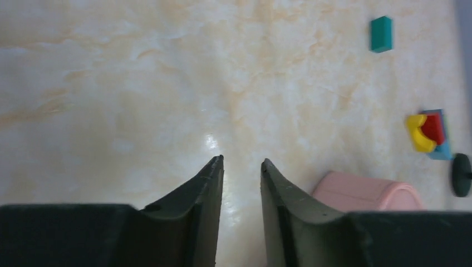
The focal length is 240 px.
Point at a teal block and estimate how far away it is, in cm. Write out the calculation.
Position in the image: (382, 23)
Edge pixels: (381, 16), (381, 52)
Span in pixels = 52 - 16 = 36 px
Physical span ≈ 5.6 cm
Depth = focal length × physical span / span in pixels = 240 × 5.6 / 36 = 37.3 cm
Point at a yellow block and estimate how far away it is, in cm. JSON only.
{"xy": [423, 144], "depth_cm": 46.9}
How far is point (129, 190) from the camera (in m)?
0.200
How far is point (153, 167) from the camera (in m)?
0.210
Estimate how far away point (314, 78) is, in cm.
32.5
